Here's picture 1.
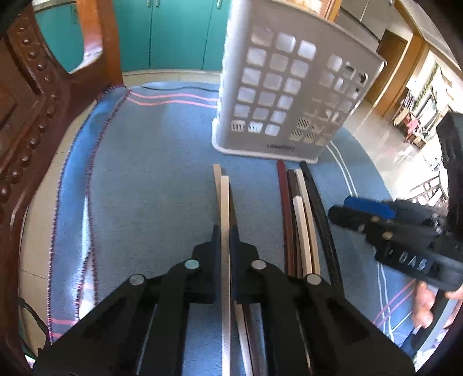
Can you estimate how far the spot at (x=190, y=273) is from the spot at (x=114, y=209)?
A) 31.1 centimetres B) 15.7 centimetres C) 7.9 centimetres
C
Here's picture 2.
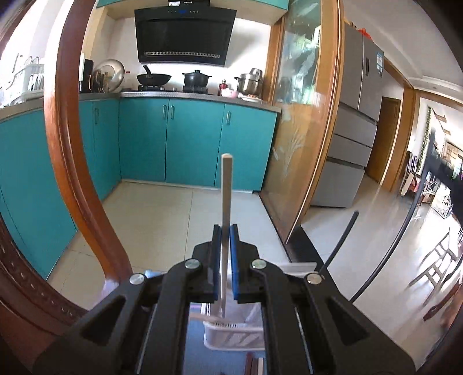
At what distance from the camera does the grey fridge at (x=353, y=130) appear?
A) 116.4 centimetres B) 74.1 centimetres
A
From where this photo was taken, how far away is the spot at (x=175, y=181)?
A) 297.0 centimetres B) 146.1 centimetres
B
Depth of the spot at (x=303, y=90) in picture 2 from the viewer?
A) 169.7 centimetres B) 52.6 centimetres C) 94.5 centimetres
C
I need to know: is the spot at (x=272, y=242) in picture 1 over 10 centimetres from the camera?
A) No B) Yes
B
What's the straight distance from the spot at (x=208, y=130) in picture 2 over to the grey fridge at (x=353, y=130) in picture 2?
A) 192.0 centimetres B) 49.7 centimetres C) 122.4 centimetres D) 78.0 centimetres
C
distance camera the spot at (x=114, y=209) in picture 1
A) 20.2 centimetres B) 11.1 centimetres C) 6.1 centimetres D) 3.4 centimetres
B
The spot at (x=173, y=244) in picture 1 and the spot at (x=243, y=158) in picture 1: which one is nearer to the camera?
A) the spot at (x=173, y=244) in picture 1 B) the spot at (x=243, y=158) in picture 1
A
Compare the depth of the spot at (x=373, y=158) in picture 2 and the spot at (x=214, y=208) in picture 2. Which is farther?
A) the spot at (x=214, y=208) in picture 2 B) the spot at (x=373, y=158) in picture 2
B
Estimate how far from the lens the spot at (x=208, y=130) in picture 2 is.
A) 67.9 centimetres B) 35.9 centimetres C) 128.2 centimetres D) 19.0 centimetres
C
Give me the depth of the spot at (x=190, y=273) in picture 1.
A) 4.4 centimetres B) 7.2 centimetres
B
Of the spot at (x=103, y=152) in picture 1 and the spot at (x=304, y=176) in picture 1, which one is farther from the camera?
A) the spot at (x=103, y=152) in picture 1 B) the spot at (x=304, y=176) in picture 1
B
